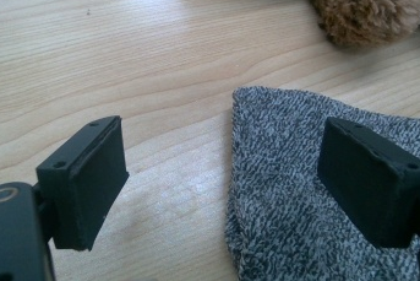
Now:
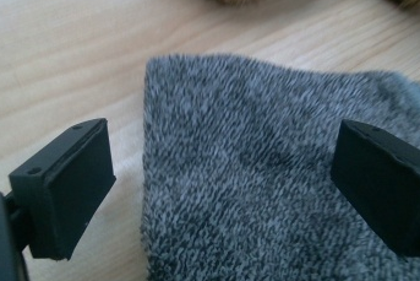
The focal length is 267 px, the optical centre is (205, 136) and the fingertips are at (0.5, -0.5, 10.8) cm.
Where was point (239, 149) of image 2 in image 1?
[313, 173]
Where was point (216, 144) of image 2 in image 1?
[294, 166]
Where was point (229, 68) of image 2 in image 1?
[307, 102]
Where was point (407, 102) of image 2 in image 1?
out of view
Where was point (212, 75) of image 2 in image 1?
[293, 106]
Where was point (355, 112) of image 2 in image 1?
out of view
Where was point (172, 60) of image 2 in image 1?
[258, 90]
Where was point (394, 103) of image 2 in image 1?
out of view
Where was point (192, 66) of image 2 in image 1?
[276, 97]
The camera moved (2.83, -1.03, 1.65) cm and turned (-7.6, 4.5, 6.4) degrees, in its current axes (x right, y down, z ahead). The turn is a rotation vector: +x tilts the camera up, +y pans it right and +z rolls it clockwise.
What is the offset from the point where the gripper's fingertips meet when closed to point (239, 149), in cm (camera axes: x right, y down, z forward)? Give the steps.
Match in image 1: (313, 173)
Lens distortion: small
Corrected for the turn = (313, 173) rotated by (7.6, -4.5, -6.4) degrees = (290, 126)
Shift in x = 290 − 239 = 51 px
Pixels from centre = 290 − 205 = 85 px
Depth = (focal length × move right − pixels from centre × move ahead) ÷ shift = (267 × 2.83 − 85 × 1.65) ÷ 51 = (755.61 − 140.25) ÷ 51 = 615.36 ÷ 51 = 12.1 cm
Right of the camera = (x − centre x) × depth ÷ focal length = (239 − 205) × 12.1 ÷ 267 = 1.5 cm
Down from the camera = (y − centre y) × depth ÷ focal length = (149 − 136) × 12.1 ÷ 267 = 0.6 cm
From the fingertips = (right, down, depth) − fingertips = (1.5, 0.6, 12.1) − (0.5, -0.5, 10.8) = (1.0, 1.1, 1.3) cm
Would the fingertips close on that exact spot? maybe
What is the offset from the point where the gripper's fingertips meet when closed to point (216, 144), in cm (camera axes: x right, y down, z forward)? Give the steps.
Match in image 1: (294, 166)
Lens distortion: small
Corrected for the turn = (294, 166) rotated by (7.6, -4.5, -6.4) degrees = (272, 122)
Shift in x = 272 − 216 = 56 px
Pixels from centre = 272 − 205 = 67 px
Depth = (focal length × move right − pixels from centre × move ahead) ÷ shift = (267 × 2.83 − 67 × 1.65) ÷ 56 = (755.61 − 110.55) ÷ 56 = 645.06 ÷ 56 = 11.5 cm
Right of the camera = (x − centre x) × depth ÷ focal length = (216 − 205) × 11.5 ÷ 267 = 0.5 cm
Down from the camera = (y − centre y) × depth ÷ focal length = (144 − 136) × 11.5 ÷ 267 = 0.3 cm
From the fingertips = (right, down, depth) − fingertips = (0.5, 0.3, 11.5) − (0.5, -0.5, 10.8) = (0.0, 0.8, 0.7) cm
Would the fingertips close on that exact spot? yes
